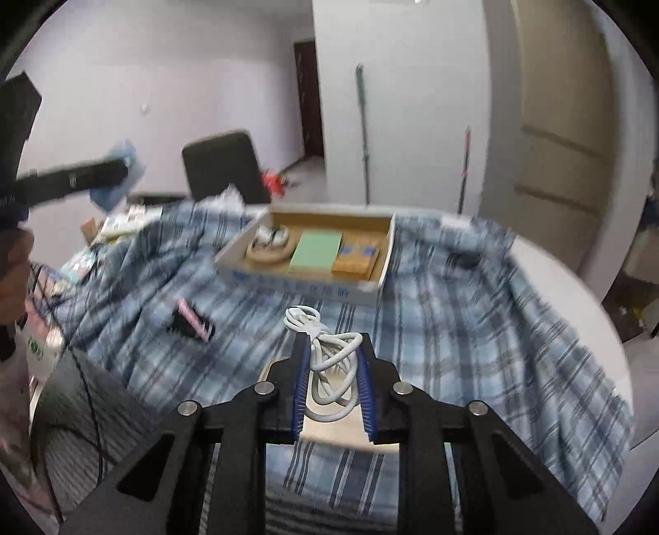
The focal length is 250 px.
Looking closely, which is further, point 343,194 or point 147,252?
point 343,194

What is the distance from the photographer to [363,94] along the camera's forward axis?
3.625 feet

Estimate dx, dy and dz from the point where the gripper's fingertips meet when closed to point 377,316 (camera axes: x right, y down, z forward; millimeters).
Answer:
(58, 14, 169)

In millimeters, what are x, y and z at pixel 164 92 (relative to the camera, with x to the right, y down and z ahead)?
(-1290, -1442, 1284)

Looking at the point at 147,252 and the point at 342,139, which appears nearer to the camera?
the point at 147,252

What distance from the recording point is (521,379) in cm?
18.2

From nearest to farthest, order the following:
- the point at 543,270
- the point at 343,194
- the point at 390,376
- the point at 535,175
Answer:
the point at 390,376, the point at 543,270, the point at 535,175, the point at 343,194

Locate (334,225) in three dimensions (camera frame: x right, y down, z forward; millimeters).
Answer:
(12, -90, 454)

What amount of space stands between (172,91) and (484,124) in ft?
7.347

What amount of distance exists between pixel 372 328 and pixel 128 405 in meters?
0.297

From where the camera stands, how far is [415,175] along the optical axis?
1308mm

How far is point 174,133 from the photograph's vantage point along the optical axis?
5.042 feet

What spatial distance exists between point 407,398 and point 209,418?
0.065m

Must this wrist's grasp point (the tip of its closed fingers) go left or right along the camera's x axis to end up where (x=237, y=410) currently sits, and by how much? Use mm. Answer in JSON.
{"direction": "left", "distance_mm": 29}

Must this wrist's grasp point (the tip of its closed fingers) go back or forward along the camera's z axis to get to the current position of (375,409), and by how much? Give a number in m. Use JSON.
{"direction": "back", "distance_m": 0.057}

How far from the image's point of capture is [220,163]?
101.6 centimetres

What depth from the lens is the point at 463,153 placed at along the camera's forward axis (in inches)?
44.68

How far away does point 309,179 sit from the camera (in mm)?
3116

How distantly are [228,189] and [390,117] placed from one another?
1038 millimetres

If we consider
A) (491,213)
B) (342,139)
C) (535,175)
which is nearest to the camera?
(535,175)

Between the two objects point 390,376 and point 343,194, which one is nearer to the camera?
point 390,376

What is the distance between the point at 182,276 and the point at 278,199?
2.361 m

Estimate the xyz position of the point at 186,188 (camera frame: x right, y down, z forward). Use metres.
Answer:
(-1.217, -0.744, 1.837)

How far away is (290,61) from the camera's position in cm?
284.8

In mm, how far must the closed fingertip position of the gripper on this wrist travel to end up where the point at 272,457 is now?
137

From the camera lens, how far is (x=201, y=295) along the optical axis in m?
0.350

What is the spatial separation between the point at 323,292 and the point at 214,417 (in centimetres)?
24.5
